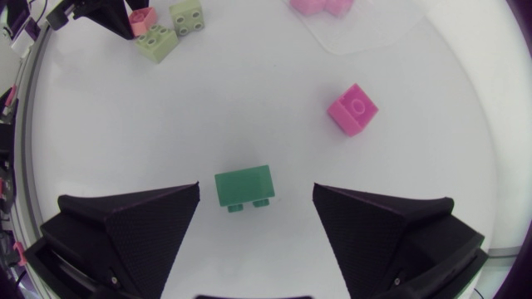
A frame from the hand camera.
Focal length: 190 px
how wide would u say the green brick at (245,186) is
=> 1.8 cm
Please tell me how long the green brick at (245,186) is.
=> 3.1 cm
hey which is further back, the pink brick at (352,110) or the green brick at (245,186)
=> The pink brick
